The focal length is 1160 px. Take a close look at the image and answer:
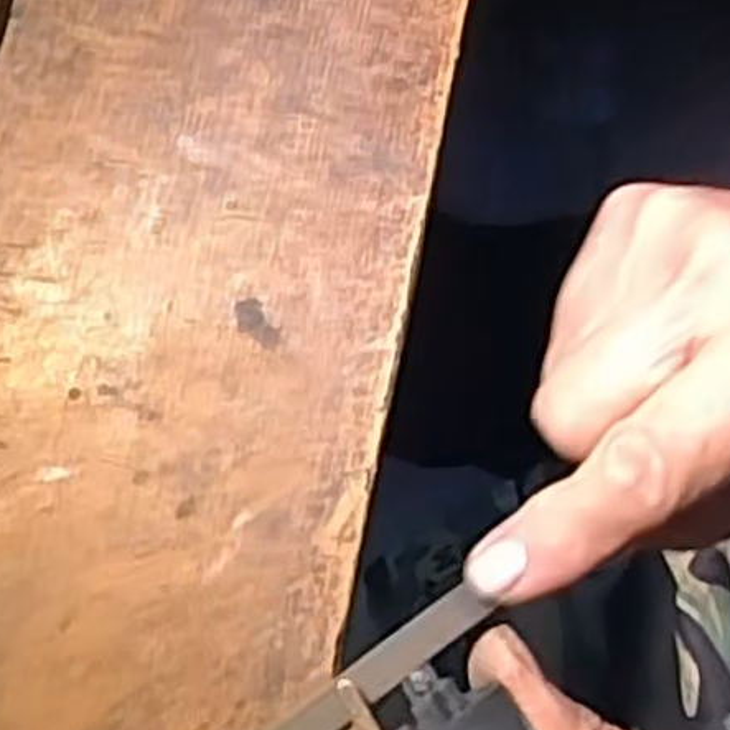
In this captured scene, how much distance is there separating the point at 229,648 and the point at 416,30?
161 mm

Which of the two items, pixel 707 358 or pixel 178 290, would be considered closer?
pixel 707 358

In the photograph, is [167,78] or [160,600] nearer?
[160,600]

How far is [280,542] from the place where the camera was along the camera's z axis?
271mm

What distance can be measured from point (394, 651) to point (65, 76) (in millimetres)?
165

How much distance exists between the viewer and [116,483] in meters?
0.27

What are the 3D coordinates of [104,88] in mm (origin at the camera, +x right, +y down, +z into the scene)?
(-68, -72, 299)

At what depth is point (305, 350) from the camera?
0.924 ft

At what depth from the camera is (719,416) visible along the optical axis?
241 mm

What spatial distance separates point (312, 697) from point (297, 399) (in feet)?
0.22

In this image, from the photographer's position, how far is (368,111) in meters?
0.30

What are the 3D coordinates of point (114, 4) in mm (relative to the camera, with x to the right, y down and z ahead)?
(-67, -97, 305)

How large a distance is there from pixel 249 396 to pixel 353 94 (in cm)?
8.4

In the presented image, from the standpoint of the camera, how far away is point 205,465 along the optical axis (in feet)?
0.90

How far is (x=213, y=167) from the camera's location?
0.963ft

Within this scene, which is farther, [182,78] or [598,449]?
[182,78]

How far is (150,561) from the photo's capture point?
270mm

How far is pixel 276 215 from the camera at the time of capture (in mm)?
290

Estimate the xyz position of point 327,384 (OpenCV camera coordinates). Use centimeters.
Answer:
(-0.9, 0.4, 28.0)

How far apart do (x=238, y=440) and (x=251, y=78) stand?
9.5cm
